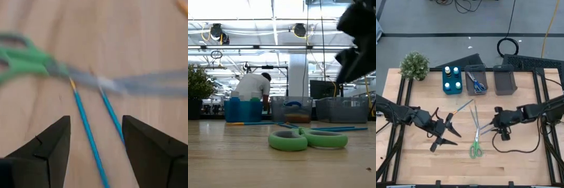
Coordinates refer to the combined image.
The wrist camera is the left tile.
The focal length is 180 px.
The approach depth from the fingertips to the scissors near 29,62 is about 117 millimeters.
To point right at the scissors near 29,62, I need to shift 70 millimeters left and 14 millimeters up.
